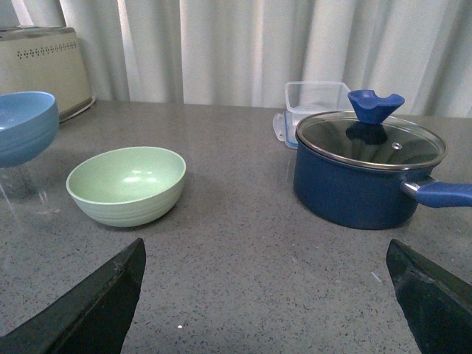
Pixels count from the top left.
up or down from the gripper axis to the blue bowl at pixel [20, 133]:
Down.
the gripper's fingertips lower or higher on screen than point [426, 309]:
Higher.
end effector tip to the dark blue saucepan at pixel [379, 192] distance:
26.0 cm.
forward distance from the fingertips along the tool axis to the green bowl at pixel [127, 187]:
26.9 cm.
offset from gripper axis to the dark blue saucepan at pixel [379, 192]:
Right by 14.6 cm / down by 9.9 cm.
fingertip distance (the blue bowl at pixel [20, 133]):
34.2 cm.
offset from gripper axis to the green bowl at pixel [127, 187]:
Left by 15.9 cm / down by 14.1 cm.
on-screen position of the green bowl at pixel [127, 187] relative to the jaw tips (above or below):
Above.
